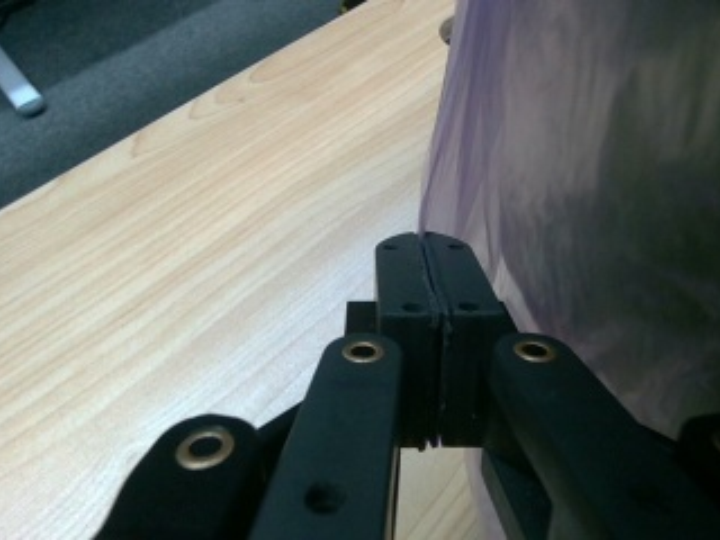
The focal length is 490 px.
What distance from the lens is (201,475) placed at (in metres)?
0.06

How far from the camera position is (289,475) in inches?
2.12

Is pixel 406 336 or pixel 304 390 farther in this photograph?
pixel 304 390

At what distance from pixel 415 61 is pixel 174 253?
0.658 feet

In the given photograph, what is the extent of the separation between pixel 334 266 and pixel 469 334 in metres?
0.16

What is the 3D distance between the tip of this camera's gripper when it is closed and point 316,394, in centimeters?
5.2

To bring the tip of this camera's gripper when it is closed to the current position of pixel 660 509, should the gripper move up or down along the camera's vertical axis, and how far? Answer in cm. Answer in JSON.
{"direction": "down", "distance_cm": 1.7}

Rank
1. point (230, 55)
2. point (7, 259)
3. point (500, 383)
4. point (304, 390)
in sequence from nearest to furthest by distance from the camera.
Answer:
point (500, 383) < point (304, 390) < point (7, 259) < point (230, 55)

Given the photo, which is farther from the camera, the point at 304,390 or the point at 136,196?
the point at 136,196

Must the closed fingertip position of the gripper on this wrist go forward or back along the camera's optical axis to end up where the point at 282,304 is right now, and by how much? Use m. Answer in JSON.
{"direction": "forward", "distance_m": 0.116}

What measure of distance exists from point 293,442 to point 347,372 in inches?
0.56

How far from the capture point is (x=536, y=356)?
0.246 feet

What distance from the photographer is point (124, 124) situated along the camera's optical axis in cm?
128.2

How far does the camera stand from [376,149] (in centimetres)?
28.2

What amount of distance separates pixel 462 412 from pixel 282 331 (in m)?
0.15

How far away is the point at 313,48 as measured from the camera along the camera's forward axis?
13.36 inches

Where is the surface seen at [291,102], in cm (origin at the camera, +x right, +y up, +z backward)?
(-4.3, 10.5, -30.9)

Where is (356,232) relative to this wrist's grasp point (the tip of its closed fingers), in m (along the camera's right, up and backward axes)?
(-0.016, 0.026, -0.136)

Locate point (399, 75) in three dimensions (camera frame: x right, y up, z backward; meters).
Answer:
(0.026, 0.128, -0.319)

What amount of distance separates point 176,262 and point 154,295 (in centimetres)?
2.0

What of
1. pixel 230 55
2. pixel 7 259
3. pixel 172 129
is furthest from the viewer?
pixel 230 55

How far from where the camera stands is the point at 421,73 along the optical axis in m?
0.32

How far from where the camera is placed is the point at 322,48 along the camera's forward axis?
1.112 ft

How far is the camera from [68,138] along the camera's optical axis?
126.3 centimetres

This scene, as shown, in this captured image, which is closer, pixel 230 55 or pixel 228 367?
pixel 228 367

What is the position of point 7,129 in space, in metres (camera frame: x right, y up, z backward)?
(-0.909, 0.364, -1.293)

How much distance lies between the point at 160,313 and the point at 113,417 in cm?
4.9
